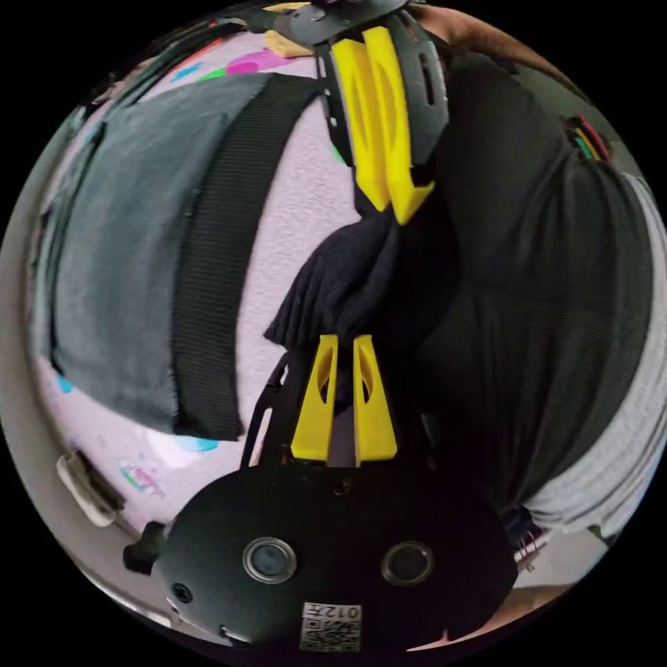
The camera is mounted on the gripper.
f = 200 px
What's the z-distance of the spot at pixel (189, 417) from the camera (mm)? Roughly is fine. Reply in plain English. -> Roughly 135 mm.
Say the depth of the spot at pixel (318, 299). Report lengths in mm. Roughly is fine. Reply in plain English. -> Estimated at 118 mm.
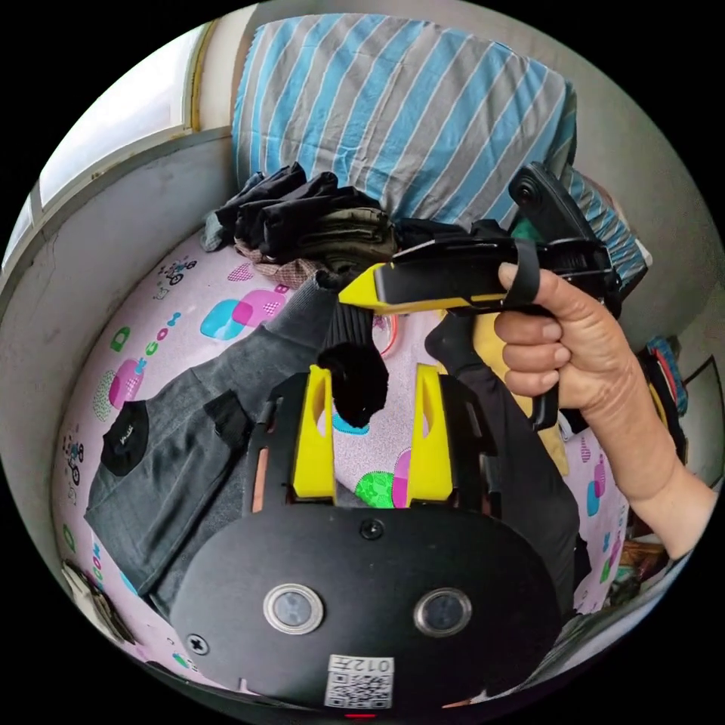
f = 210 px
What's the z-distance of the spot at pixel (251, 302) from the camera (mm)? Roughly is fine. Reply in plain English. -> Roughly 477 mm.
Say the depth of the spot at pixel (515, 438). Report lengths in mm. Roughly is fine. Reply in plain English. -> Estimated at 306 mm.
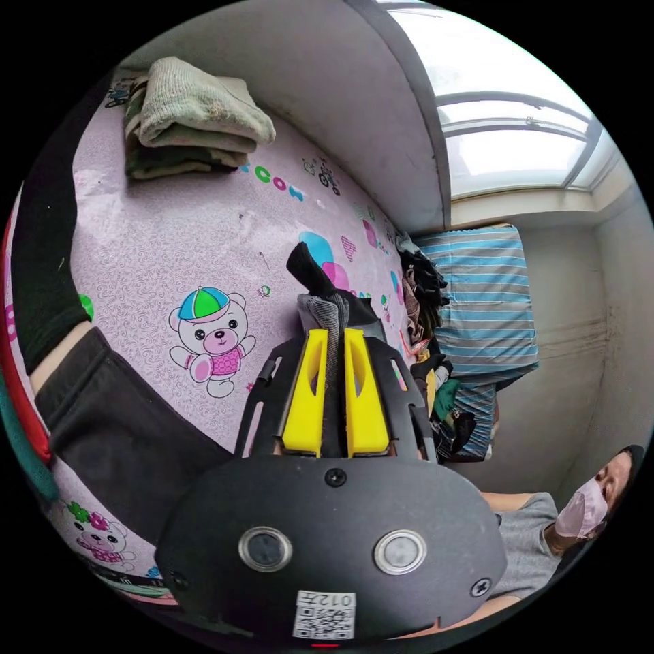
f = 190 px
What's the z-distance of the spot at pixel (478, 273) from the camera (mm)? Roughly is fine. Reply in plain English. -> Roughly 1107 mm.
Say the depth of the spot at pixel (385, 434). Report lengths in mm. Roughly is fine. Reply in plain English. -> Estimated at 64 mm.
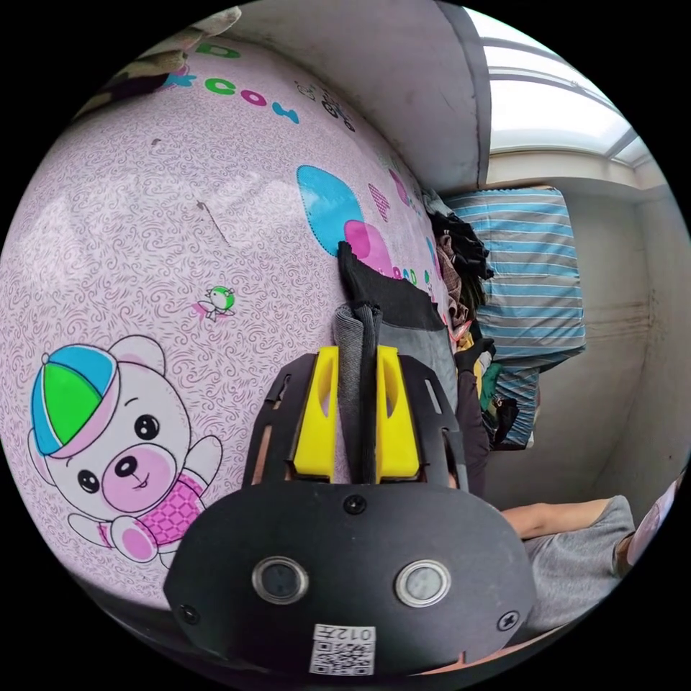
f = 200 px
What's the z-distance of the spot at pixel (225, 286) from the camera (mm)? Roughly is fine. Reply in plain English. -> Roughly 103 mm.
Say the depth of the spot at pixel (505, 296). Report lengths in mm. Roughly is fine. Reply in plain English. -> Estimated at 994 mm.
